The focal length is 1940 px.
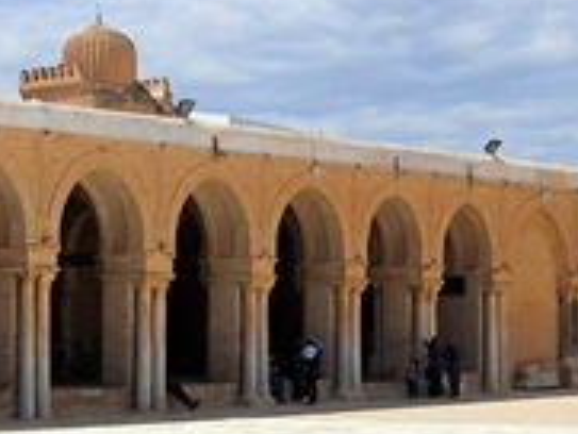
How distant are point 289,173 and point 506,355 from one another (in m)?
7.09

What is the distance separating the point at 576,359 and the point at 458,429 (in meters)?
15.1

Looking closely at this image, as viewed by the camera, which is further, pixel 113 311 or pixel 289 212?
pixel 289 212

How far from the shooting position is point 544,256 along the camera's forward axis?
1495 inches

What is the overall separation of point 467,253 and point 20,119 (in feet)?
38.2

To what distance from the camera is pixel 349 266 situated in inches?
1239

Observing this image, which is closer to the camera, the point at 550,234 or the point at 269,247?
the point at 269,247

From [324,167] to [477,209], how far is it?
15.0 feet

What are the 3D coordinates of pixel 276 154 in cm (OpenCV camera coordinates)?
(-20, -96, 3011)

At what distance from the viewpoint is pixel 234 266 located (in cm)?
2975

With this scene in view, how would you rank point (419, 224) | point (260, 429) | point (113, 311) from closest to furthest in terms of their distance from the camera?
point (260, 429) < point (113, 311) < point (419, 224)

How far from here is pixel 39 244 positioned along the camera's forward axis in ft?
85.9

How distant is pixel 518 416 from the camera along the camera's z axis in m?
26.0

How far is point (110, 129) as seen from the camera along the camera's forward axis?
27271mm

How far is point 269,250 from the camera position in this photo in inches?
1180

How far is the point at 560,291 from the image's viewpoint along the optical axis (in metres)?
37.2

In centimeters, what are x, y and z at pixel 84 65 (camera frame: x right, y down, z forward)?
(-401, -298, 3802)

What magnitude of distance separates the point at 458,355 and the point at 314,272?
166 inches

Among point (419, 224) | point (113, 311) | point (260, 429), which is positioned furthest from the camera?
point (419, 224)

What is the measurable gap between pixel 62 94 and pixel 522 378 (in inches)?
405

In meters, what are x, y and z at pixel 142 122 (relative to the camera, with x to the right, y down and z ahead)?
(-2.10, -1.35, 27.77)

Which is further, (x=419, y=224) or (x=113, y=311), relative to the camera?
(x=419, y=224)

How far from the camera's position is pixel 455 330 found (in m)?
35.7
